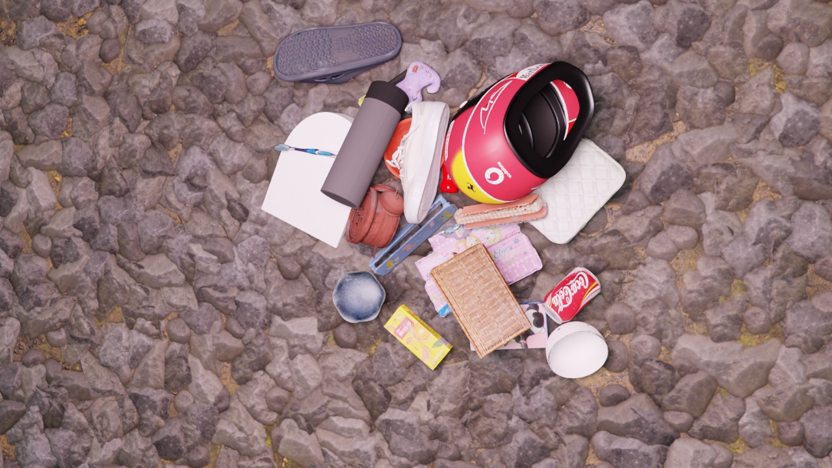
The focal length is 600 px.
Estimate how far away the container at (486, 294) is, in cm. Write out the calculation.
Opposite edges: (455, 255), (507, 343)
True span across the view ≈ 19.1 cm
Apparent span = √((507 - 455)² + (343 - 255)²) = 102 px
Distance = focal length × true span / apparent span = 600 × 19.1 / 102 = 112.4 cm
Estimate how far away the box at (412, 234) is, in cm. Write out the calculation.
Opposite edges: (371, 270), (449, 202)
True span across the view ≈ 21.0 cm
Apparent span = √((449 - 371)² + (270 - 202)²) = 103 px
Distance = focal length × true span / apparent span = 600 × 21.0 / 103 = 122.3 cm
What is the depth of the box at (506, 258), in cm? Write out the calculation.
Opposite edges: (424, 287), (528, 237)
True span across the view ≈ 23.0 cm
Apparent span = √((528 - 424)² + (287 - 237)²) = 115 px
Distance = focal length × true span / apparent span = 600 × 23.0 / 115 = 120.0 cm
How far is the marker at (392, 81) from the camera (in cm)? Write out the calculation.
Opposite edges: (358, 103), (406, 73)
True span across the view ≈ 11.8 cm
Apparent span = √((406 - 358)² + (103 - 73)²) = 57 px
Distance = focal length × true span / apparent span = 600 × 11.8 / 57 = 124.2 cm
